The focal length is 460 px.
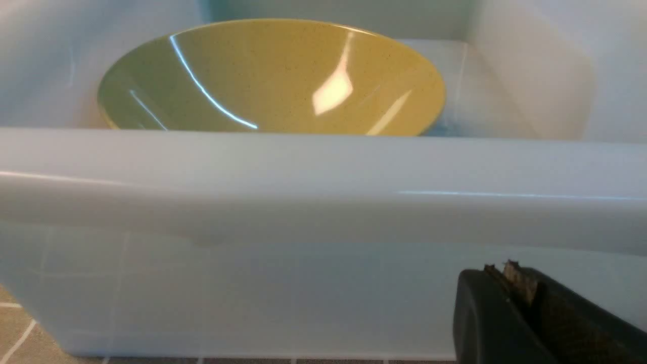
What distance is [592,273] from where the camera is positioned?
0.518 feet

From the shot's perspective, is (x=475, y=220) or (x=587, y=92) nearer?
(x=475, y=220)

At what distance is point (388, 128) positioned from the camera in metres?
0.342

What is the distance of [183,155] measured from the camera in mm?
141

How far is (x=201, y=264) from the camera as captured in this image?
166mm

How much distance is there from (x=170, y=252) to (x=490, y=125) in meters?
0.359

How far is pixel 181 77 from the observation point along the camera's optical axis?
1.121 ft

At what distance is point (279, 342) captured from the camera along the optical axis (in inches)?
8.60

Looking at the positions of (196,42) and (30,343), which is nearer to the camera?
(30,343)

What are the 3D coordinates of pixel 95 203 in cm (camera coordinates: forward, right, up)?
(13.8, -6.9, -0.5)

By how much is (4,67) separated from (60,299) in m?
0.115

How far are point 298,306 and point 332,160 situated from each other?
78 millimetres

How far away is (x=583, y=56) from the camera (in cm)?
36.1

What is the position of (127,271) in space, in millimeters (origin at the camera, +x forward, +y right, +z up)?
(171, -74, -31)

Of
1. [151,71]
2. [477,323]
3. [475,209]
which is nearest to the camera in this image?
[477,323]

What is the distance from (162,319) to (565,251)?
0.164 m

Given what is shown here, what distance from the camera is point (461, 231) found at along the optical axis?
0.143 m

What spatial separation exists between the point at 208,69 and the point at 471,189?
0.275 meters

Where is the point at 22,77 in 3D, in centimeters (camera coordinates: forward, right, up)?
(23.0, -15.3, 5.6)

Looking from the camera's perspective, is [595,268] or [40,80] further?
[40,80]

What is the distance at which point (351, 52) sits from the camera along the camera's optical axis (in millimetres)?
378

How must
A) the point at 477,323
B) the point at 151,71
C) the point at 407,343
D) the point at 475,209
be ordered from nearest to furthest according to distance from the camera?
the point at 477,323, the point at 475,209, the point at 407,343, the point at 151,71

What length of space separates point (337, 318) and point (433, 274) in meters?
0.052
